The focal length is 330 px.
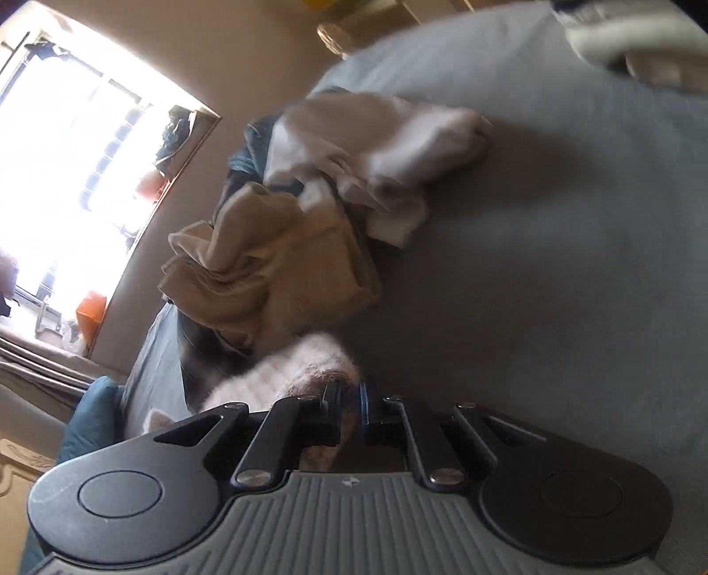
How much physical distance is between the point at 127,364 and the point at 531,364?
179.8cm

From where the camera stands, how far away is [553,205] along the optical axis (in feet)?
0.630

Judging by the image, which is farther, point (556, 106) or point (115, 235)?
point (115, 235)

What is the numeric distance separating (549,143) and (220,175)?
1508 millimetres

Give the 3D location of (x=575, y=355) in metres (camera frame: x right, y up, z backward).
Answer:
(0.123, -0.028, -0.151)

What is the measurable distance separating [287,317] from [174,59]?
163.7cm

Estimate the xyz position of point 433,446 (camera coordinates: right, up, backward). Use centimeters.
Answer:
(1.9, -3.3, -7.0)

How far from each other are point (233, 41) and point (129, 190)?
43.01 inches

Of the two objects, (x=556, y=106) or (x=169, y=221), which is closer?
(x=556, y=106)

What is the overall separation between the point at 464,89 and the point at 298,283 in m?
0.302

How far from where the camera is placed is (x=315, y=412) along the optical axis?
96 millimetres

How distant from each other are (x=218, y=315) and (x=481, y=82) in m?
0.375

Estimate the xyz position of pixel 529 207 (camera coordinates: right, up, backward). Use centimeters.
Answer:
(12.7, 7.1, -20.6)

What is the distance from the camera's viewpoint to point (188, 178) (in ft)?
4.392

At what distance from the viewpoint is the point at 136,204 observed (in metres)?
1.650

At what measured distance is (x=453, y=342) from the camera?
0.209 meters

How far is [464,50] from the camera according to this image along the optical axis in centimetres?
35.5

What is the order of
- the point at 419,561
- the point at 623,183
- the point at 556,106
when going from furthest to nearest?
the point at 556,106 > the point at 623,183 > the point at 419,561

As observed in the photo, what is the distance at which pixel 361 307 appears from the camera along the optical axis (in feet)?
0.906

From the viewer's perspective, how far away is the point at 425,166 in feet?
0.770

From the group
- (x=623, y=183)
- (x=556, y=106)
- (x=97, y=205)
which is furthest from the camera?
(x=97, y=205)

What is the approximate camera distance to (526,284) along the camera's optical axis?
0.188m

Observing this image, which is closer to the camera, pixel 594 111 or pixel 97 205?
pixel 594 111
